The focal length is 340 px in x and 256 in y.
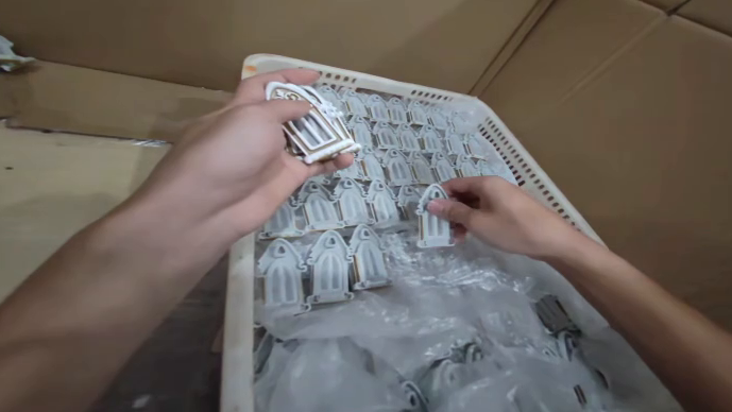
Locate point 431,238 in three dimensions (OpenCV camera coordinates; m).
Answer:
(0.063, 0.039, 0.322)

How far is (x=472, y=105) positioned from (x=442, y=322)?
490mm

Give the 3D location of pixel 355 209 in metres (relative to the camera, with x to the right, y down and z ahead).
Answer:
(-0.009, 0.003, 0.374)

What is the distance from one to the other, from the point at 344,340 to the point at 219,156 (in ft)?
0.679

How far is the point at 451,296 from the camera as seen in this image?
0.339m

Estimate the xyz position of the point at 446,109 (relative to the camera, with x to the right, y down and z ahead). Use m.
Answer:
(0.148, -0.233, 0.576)

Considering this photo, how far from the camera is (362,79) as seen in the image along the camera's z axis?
0.505 meters

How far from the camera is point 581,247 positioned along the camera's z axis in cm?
22.8

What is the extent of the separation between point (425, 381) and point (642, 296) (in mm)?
182

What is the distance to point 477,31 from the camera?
1.750ft

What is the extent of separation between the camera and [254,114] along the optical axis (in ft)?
0.550

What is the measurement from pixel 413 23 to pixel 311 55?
0.194 metres

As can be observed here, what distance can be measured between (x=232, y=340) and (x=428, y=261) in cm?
19.6

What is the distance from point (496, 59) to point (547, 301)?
0.553 meters

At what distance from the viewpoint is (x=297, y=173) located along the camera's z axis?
0.747ft

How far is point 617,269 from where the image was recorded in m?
0.225

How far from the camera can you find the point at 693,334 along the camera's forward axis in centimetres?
22.1

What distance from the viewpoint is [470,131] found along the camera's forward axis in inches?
22.47
